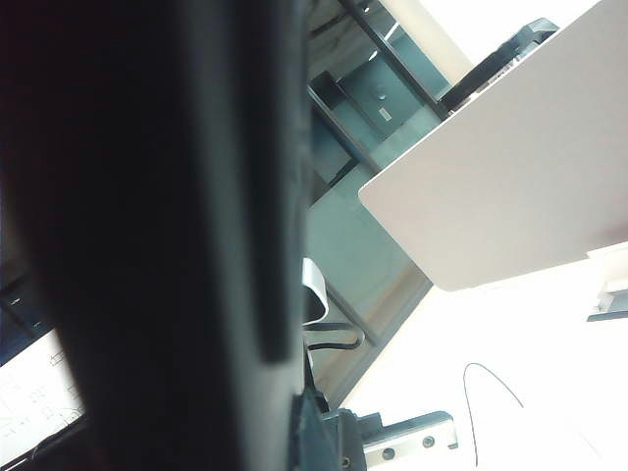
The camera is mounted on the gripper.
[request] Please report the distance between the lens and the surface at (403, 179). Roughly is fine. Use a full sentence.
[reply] The distance from the camera to the surface at (403, 179) is 0.89 meters.
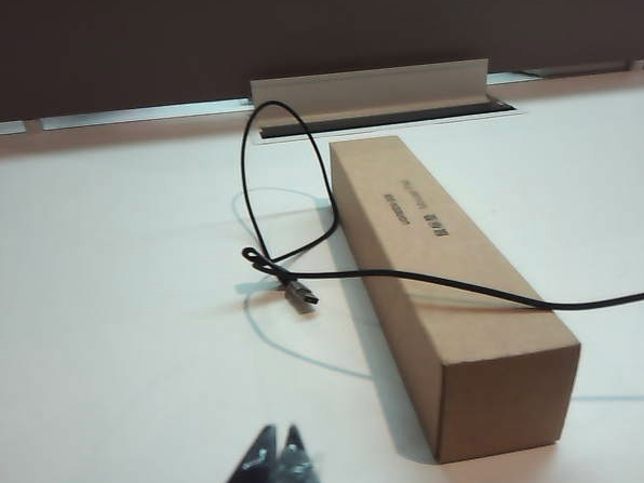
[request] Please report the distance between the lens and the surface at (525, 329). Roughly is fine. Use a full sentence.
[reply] The distance from the camera to the surface at (525, 329) is 0.23 meters.
